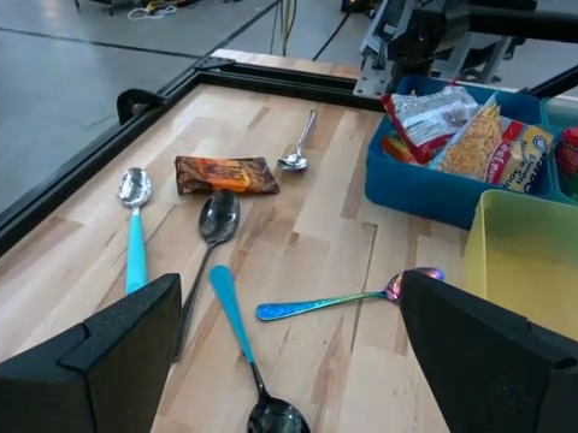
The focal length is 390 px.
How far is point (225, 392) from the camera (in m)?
0.298
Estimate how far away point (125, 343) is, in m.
0.072
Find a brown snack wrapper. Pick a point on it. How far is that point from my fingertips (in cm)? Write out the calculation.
Where the fingertips would meet: at (292, 288), depth ≈ 11.0 cm
Brown snack wrapper: at (241, 175), depth ≈ 49.1 cm
Forward = object depth - fingertip depth = 49.1 - 11.0 = 38.1 cm
Right of the fingertips ≈ -2.9 cm
Down from the fingertips ≈ -7.6 cm
Distance = √(forward² + right² + down²) = √(38.1² + (-2.9)² + (-7.6)²) = 39.0 cm
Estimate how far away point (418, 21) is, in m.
0.535
